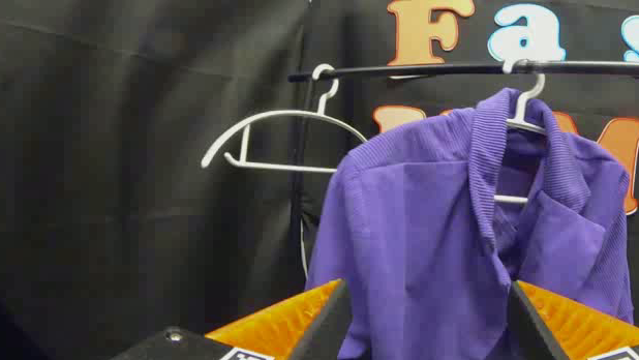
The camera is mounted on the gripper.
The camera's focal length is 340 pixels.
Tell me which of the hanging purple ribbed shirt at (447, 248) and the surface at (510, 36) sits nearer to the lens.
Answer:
The hanging purple ribbed shirt at (447, 248)
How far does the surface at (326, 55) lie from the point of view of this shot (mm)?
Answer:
Around 1032 mm
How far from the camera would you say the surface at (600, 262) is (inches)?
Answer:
Around 11.2 in
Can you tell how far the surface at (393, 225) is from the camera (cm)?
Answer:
Around 31.3 cm
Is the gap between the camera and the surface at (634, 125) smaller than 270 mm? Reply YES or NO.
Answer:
NO
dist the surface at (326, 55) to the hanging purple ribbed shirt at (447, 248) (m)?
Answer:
Around 0.904 m
